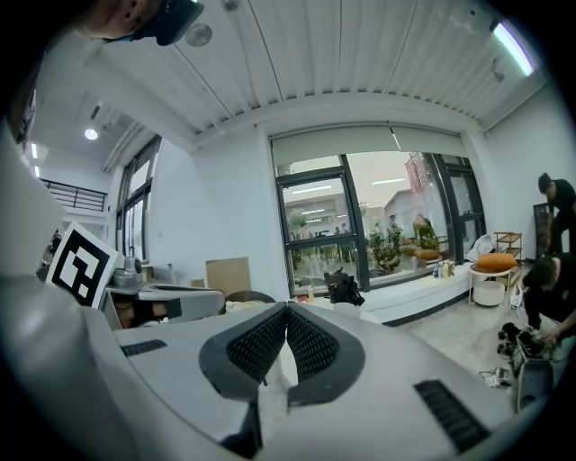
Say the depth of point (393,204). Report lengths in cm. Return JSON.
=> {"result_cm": 146.3}
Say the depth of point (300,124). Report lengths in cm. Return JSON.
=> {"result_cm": 152.1}
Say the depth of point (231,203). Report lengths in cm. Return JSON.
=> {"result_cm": 148.8}
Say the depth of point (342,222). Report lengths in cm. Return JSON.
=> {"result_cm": 156.0}
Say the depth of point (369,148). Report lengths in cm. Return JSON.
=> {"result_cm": 140.3}
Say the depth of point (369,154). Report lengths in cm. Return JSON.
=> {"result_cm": 149.9}
